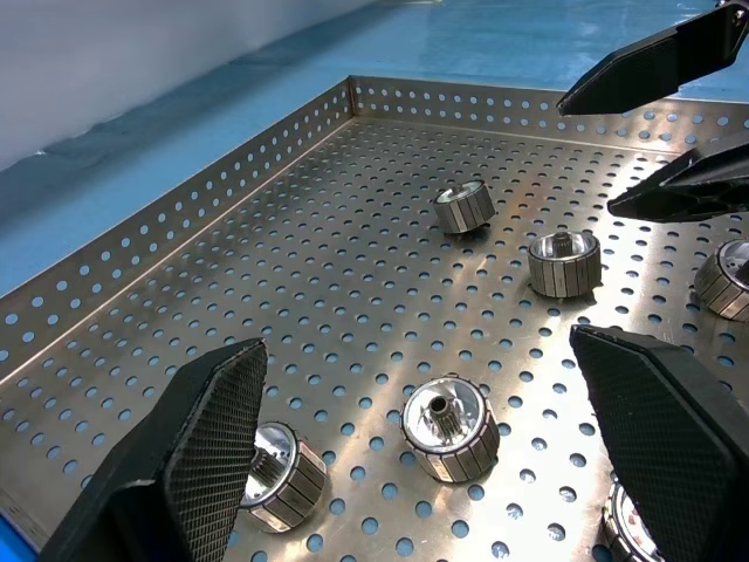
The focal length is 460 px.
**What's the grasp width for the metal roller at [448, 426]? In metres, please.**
approximately 0.033 m

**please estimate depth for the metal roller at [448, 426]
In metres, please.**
approximately 0.173 m

